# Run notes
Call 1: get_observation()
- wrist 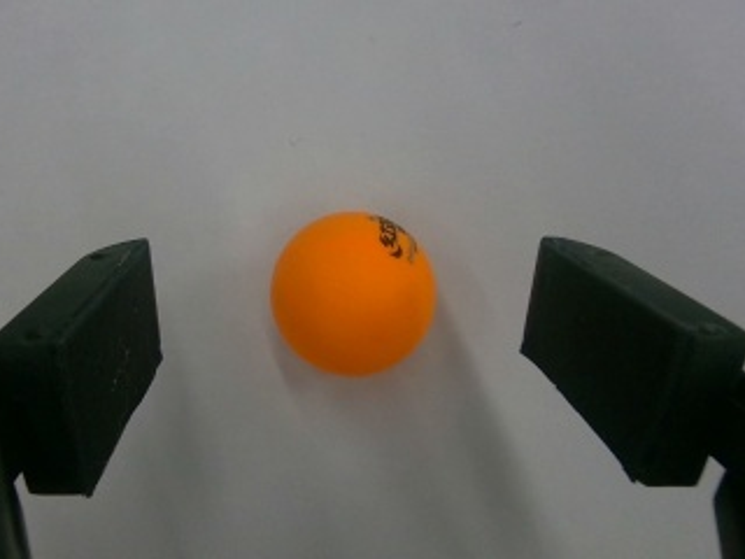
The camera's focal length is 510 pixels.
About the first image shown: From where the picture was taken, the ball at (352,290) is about 109 mm away.
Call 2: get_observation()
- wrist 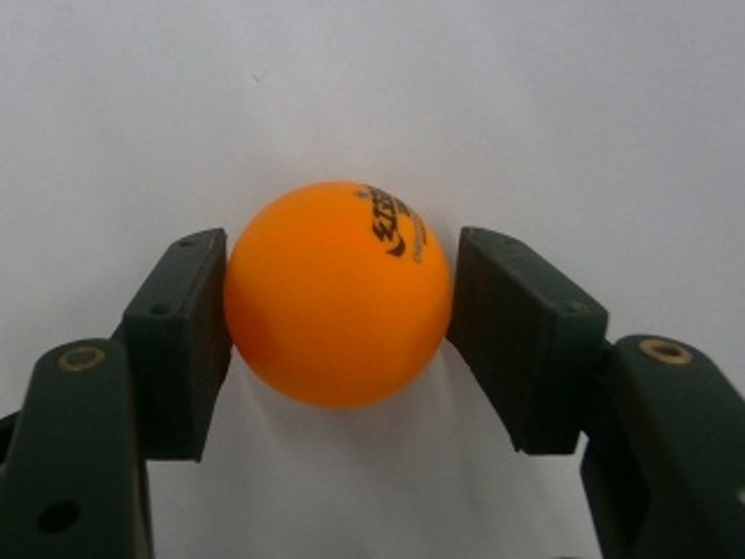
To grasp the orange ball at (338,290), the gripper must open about 37 mm.
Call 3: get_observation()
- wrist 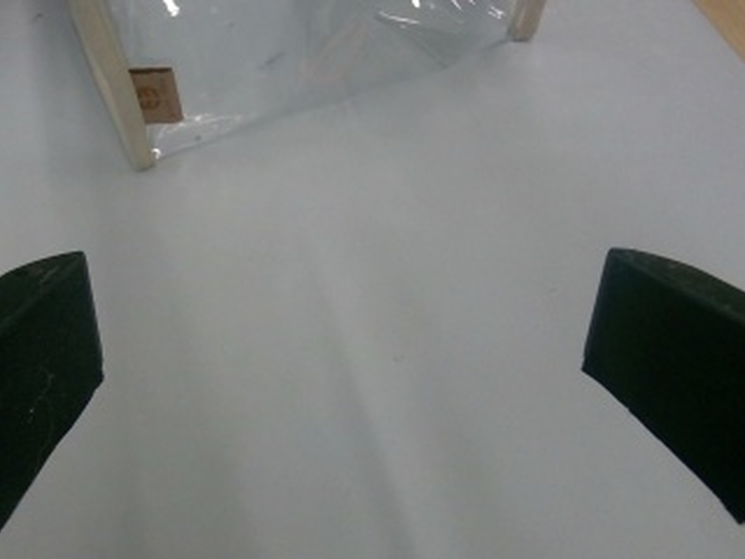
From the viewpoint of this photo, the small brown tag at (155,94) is 216 mm away.
